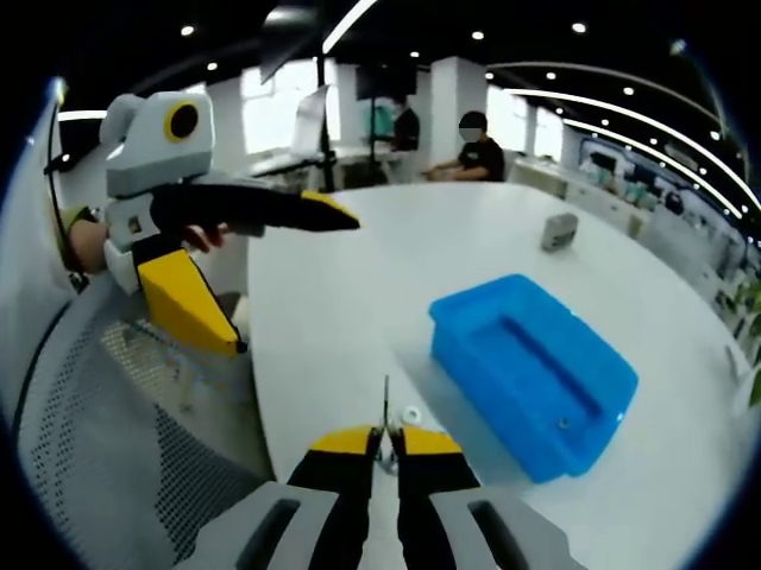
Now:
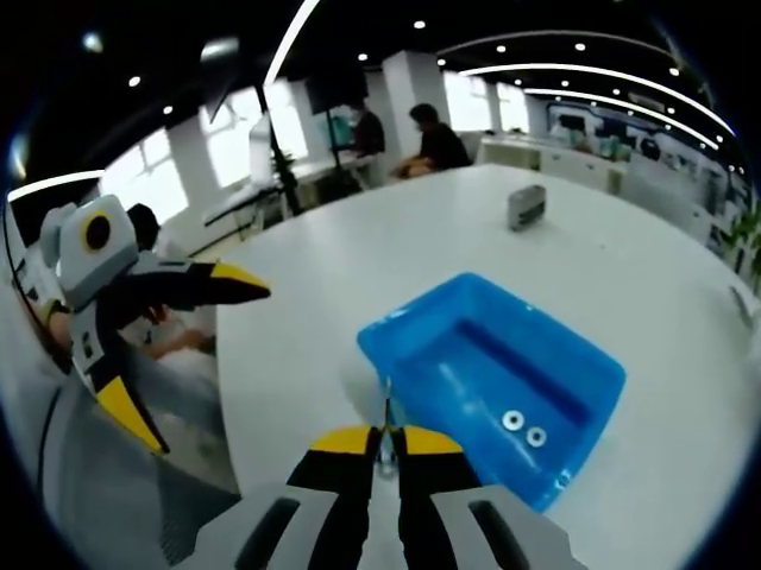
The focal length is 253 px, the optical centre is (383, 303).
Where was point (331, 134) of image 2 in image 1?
[371, 123]
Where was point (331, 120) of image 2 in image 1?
[374, 109]
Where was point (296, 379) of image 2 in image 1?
[344, 342]
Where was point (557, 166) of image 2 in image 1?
[582, 201]
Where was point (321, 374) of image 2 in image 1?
[371, 341]
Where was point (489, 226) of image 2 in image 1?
[521, 242]
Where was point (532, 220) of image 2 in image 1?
[562, 245]
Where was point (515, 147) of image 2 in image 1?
[544, 174]
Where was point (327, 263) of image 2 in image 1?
[371, 241]
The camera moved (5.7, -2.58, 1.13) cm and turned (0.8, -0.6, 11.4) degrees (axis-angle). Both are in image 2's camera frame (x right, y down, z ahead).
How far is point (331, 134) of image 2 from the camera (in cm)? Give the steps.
Same point in image 1: (371, 123)
Lens distortion: too large to triangulate
Estimated depth ≈ 151.7 cm
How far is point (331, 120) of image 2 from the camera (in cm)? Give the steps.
Same point in image 1: (374, 109)
Lens distortion: too large to triangulate
Estimated depth ≈ 144.6 cm
